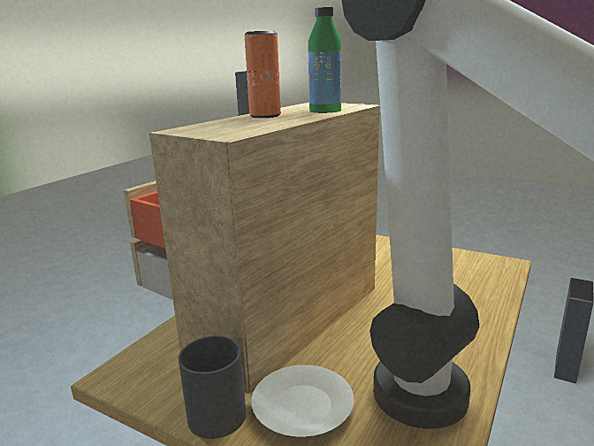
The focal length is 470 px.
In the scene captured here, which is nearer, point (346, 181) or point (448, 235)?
point (448, 235)

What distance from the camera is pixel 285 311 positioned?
0.769 meters

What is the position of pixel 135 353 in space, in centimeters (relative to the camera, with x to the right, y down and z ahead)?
(-28.6, 23.1, 84.0)

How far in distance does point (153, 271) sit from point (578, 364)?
1.844 meters

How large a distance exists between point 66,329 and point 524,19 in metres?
2.578

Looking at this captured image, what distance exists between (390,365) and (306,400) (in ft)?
0.465

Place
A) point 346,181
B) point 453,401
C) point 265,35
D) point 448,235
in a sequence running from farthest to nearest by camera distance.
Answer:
point 346,181, point 265,35, point 453,401, point 448,235

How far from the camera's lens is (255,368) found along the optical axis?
731 mm

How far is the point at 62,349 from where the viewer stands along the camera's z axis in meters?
2.305

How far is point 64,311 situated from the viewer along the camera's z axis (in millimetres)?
2642

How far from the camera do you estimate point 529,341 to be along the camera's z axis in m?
2.243

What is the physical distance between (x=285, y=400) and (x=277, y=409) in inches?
0.84

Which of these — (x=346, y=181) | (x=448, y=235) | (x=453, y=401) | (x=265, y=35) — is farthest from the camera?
(x=346, y=181)

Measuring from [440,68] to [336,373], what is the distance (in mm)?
470

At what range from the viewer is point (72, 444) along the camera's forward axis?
1.746m

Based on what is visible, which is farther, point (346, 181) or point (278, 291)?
point (346, 181)

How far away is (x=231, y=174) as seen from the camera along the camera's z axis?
613 mm

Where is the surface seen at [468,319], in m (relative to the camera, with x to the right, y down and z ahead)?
(0.237, 0.134, 0.654)

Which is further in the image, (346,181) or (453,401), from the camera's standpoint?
(346,181)

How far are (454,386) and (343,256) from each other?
0.304m

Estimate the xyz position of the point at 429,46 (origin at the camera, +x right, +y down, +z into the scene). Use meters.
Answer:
(0.146, -0.195, 0.523)

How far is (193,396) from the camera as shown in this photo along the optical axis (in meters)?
0.631

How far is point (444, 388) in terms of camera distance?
0.672m
